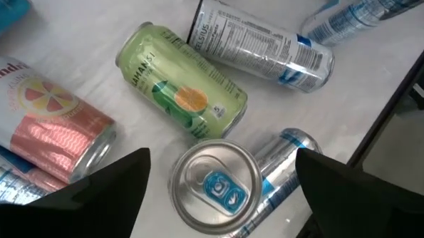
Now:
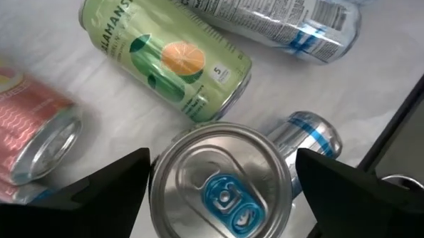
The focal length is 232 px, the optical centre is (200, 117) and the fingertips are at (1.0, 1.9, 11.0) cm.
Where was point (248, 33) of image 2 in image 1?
[247, 70]
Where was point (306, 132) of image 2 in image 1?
[294, 145]
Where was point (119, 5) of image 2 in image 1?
[145, 59]
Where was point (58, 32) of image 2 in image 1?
[95, 64]
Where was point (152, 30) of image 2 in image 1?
[169, 77]
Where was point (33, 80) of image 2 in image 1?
[84, 102]
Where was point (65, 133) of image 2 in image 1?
[105, 144]
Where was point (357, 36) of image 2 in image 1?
[331, 73]
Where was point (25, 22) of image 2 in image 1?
[69, 57]
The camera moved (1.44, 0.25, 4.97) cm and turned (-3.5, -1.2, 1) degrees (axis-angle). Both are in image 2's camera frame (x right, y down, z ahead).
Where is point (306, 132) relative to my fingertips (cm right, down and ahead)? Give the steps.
Same point in image 1: (294, 145)
Lens distortion: small
Without the rotation = (294, 145) rotated by (3.5, 1.2, -1) degrees = (300, 129)
Disparity in x = 300 − 306 = -6 px, too small to triangulate
Estimated depth ≈ 19.3 cm
Right of the camera = (x − centre x) × depth / focal length = (306 − 200) × 19.3 / 232 = 8.8 cm
Down from the camera = (y − centre y) × depth / focal length = (132 − 117) × 19.3 / 232 = 1.2 cm
Offset = (right, down, depth) − fingertips = (8.8, 1.2, 19.3) − (1.0, 1.9, 11.0) = (7.8, -0.7, 8.3) cm
If I closed now, would that point be between the fingertips? no
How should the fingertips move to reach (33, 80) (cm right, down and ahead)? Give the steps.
Same point in image 1: (84, 102)
Lens distortion: small
Without the rotation = (84, 102) rotated by (3.5, 1.2, -1) degrees = (89, 90)
Disparity in x = 89 − 33 = 56 px
Pixels from centre = 89 − 200 = -111 px
Depth = (focal length × move right − pixels from centre × move ahead) / disparity = (232 × 1.44 − (-111) × 4.97) / 56 = (334.08 − (-551.67)) / 56 = 885.75 / 56 = 15.8 cm
Right of the camera ≈ -11.6 cm
Down from the camera ≈ -2.6 cm
Offset = (right, down, depth) − fingertips = (-11.6, -2.6, 15.8) − (1.0, 1.9, 11.0) = (-12.6, -4.5, 4.8) cm
If I closed now, would that point be between the fingertips? no
